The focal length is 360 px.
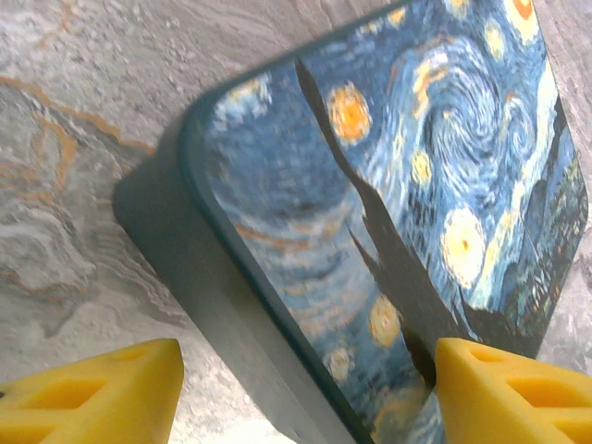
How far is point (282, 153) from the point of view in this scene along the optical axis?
0.071m

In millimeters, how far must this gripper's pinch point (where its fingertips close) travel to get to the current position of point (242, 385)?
57

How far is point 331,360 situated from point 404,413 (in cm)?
2.9

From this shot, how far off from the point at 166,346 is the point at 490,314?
0.098m

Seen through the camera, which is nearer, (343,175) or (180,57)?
(343,175)

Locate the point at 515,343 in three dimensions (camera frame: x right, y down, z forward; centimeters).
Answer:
(7.4, 4.2, 12.4)

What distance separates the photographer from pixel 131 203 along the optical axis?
98 mm

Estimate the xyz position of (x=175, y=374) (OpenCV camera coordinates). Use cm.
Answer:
(-3.1, 3.8, 9.0)

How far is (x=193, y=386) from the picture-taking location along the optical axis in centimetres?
12.9

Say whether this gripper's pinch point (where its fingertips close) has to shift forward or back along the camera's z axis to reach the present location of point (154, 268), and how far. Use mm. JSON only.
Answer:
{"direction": "forward", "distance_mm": 29}

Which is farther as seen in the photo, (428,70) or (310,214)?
(428,70)

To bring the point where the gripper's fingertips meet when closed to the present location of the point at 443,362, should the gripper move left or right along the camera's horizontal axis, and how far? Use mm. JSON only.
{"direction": "right", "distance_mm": 33}

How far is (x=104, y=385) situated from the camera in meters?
0.068

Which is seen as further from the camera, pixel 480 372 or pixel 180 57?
pixel 180 57

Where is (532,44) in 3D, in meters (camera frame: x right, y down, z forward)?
(0.096, -0.073, 0.148)

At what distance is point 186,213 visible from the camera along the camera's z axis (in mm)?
69

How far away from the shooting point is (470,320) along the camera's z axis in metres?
0.108

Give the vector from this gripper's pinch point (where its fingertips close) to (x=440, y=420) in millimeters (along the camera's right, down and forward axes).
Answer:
(36, 18, 3)

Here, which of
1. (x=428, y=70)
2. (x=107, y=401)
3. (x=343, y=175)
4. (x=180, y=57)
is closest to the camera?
(x=107, y=401)

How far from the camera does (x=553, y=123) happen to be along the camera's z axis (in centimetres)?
15.7

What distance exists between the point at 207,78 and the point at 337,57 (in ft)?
0.253

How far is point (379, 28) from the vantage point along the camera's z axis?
0.091m

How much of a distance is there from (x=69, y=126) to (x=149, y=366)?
0.081m

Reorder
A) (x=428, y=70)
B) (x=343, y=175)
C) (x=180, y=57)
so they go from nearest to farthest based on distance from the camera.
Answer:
(x=343, y=175) → (x=428, y=70) → (x=180, y=57)

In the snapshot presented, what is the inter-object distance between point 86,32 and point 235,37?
56 mm

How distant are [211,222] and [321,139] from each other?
3.1cm

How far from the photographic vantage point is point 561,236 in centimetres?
15.4
